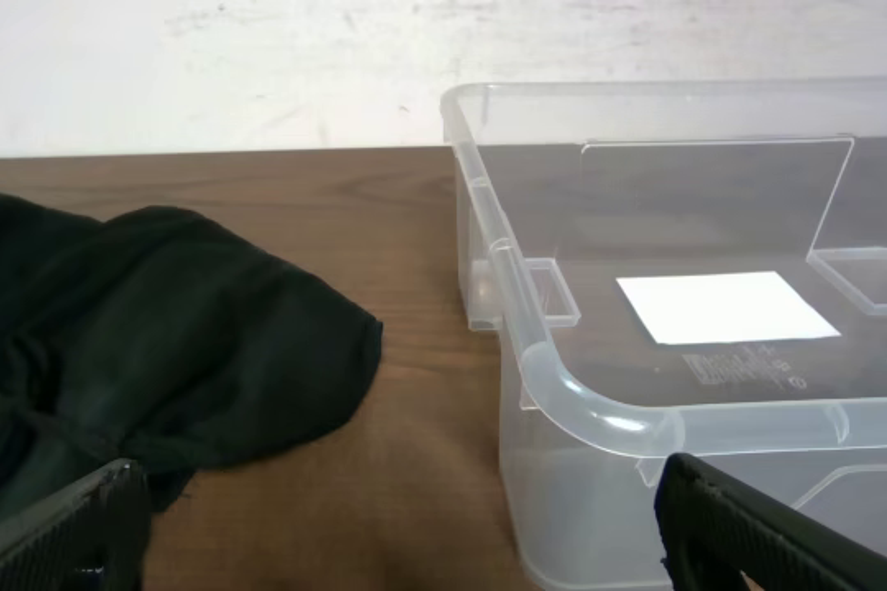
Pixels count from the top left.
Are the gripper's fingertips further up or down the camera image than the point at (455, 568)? up
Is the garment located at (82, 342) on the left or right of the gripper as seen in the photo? left
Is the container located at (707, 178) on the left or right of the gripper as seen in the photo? right
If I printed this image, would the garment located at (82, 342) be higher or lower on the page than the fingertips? higher
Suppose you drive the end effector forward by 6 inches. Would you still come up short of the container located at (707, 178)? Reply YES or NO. YES
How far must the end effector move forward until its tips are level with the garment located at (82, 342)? 164 millimetres
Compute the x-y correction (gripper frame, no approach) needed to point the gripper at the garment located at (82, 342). left 159 millimetres, down 70 millimetres
